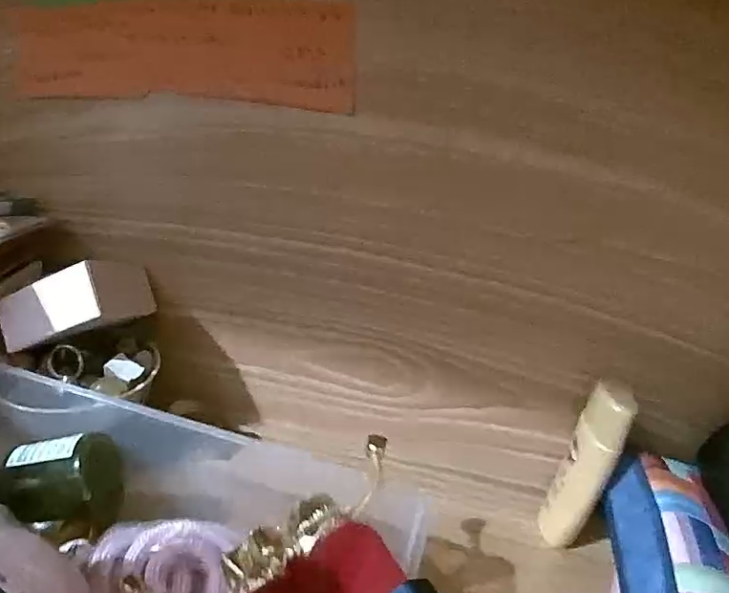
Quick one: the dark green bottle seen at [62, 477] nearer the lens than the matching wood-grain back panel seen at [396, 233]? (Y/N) Y
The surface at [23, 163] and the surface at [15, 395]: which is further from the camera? the surface at [23, 163]
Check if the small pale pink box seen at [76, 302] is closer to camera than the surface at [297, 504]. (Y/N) N
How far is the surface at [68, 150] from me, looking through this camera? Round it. 0.33 m
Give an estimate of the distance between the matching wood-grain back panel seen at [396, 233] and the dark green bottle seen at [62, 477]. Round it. 0.21 m
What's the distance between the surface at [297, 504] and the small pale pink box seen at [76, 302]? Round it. 0.16 m
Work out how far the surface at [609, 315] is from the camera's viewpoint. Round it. 0.32 m
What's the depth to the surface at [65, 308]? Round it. 0.29 m
